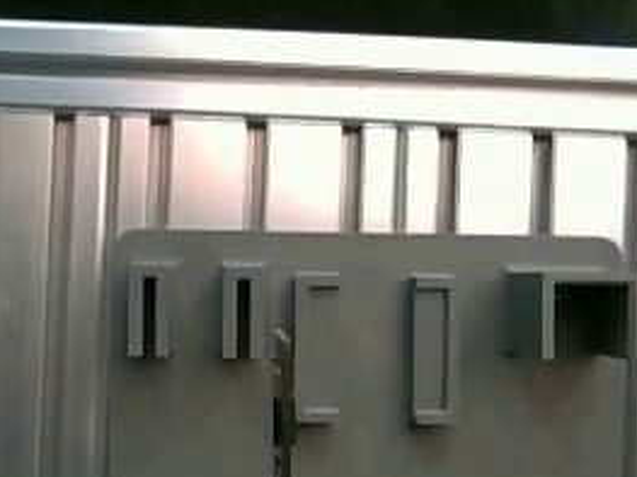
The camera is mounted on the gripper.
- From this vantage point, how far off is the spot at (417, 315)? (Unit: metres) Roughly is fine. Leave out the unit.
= 0.39
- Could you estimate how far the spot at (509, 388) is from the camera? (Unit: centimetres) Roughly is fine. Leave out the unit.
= 40
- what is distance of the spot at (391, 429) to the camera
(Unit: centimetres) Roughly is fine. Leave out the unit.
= 39
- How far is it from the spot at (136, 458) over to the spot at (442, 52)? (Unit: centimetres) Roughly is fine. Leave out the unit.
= 21
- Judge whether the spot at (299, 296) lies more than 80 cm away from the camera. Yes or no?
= no
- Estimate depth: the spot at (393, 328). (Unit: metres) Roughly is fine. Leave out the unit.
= 0.39
